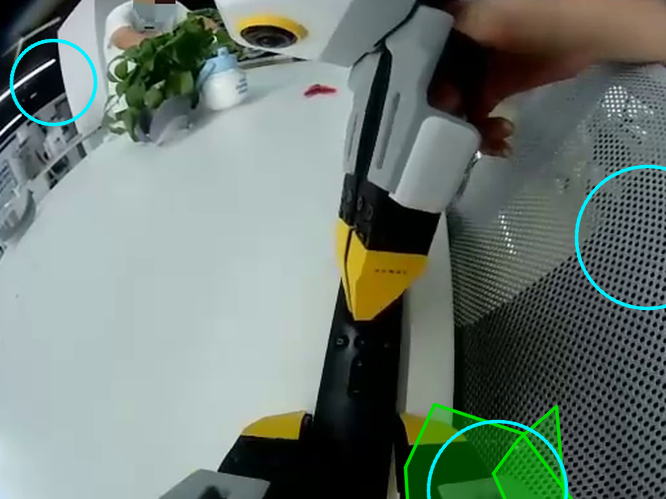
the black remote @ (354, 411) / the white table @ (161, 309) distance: 6.3 inches
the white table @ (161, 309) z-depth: 6.8 inches
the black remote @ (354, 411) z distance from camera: 3.8 inches
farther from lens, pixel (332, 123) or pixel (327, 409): pixel (332, 123)
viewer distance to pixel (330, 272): 7.2 inches
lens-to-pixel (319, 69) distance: 33.5 inches
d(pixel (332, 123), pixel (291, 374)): 14.4 inches
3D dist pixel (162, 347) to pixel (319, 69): 39.8 inches
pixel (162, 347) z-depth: 5.9 inches
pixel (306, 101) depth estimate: 19.8 inches
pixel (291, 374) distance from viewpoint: 5.3 inches
